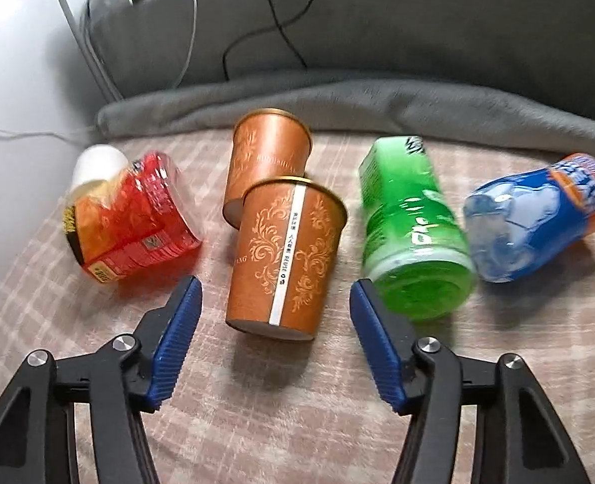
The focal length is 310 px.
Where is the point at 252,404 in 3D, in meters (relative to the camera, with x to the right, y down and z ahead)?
(-0.025, 0.099, 0.168)

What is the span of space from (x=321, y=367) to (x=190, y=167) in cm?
25.6

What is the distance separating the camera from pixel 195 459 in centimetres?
14.7

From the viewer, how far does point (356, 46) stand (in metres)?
0.280

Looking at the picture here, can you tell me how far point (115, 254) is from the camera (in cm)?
20.0

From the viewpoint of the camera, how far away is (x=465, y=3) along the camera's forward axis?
7.87 inches

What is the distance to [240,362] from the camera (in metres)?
0.187

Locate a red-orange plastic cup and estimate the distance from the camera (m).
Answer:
(131, 224), 0.193 m

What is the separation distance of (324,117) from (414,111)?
0.316 feet

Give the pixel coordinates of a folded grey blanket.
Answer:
[371,99]

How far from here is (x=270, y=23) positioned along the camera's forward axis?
0.280 m

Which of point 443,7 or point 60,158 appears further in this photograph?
point 60,158

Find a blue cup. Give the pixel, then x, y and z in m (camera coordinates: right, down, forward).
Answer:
[531, 218], at (0.135, -0.008, 0.140)

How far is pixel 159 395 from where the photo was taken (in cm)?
6.7

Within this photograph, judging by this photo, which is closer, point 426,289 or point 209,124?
point 426,289

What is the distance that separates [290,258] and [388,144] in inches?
4.41

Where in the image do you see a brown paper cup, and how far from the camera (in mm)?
(285, 259), 162 mm

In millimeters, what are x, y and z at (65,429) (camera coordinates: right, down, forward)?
(-57, 51, 52)

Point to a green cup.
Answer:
(411, 233)

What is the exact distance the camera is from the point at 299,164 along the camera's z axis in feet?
0.792

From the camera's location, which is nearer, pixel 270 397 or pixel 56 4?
pixel 270 397

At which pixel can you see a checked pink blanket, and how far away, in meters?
[270,429], 0.157 meters

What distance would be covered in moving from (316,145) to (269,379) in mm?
232
